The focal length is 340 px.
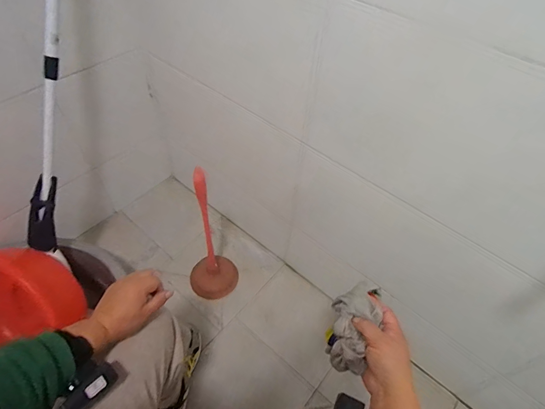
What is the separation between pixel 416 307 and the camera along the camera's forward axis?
75.5 centimetres

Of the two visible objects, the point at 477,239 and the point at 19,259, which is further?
the point at 19,259

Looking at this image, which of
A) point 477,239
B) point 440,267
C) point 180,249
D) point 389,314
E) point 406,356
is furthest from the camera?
point 180,249

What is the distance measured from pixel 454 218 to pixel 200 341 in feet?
2.309

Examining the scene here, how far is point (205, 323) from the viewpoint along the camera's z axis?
98.2cm

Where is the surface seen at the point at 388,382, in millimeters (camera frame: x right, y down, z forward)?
(139, 214, 409)

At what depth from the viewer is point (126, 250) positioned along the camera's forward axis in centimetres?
107.4

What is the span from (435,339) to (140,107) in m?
1.026

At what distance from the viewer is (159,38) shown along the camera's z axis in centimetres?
96.2

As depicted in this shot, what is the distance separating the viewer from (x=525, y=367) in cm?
66.1

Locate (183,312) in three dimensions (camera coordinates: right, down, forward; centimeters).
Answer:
(-26.4, 31.9, 100.7)

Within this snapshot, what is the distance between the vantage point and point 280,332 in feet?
3.182

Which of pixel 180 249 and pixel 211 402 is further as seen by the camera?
pixel 180 249

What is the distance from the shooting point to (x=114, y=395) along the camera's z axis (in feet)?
1.573

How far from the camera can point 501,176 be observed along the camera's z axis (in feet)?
1.775

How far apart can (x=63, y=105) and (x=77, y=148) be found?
143mm

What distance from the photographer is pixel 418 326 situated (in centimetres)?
77.1

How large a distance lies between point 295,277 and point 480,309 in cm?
51.6

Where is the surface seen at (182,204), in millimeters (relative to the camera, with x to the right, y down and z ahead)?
(-303, 1, 1142)

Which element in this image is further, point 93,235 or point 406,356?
point 93,235

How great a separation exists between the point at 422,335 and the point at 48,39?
1037 millimetres

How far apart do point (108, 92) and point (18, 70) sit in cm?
23.0

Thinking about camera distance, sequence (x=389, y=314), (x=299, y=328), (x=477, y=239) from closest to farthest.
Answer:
(x=389, y=314), (x=477, y=239), (x=299, y=328)
